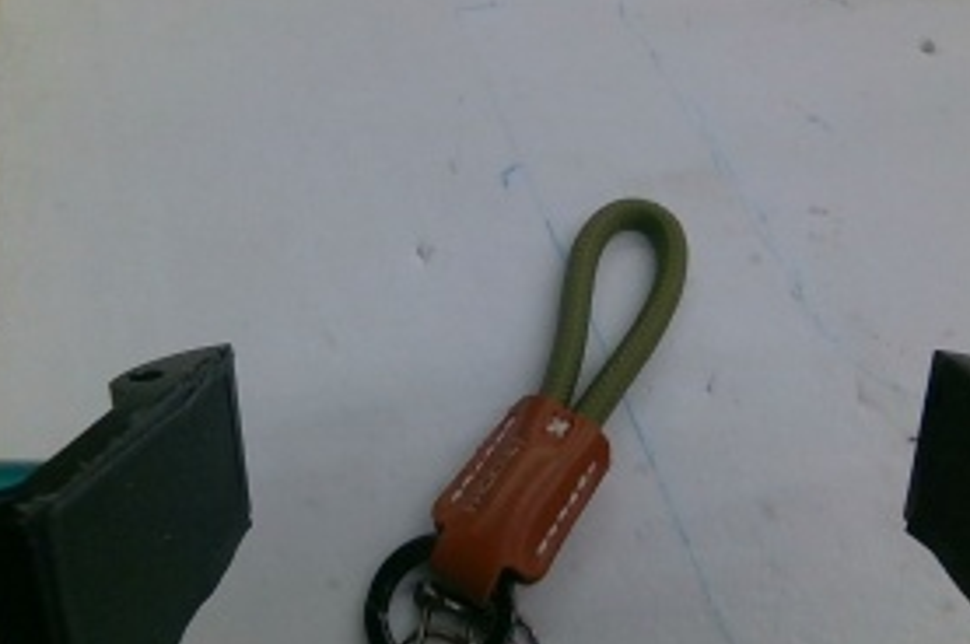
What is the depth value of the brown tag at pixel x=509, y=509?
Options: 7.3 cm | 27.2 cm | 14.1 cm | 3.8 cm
14.1 cm

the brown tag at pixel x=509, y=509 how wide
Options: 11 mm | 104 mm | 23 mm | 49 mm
23 mm

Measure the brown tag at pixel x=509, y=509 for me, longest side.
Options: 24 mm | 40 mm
40 mm

